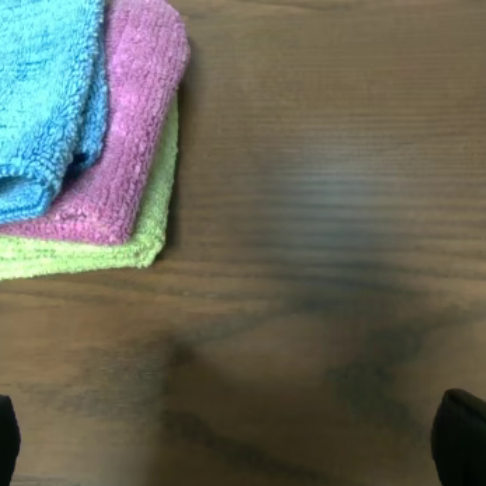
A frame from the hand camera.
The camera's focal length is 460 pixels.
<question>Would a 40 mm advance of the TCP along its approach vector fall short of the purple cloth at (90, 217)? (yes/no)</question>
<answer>Yes</answer>
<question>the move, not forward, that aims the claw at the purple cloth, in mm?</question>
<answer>47 mm to the left; 9 mm up</answer>
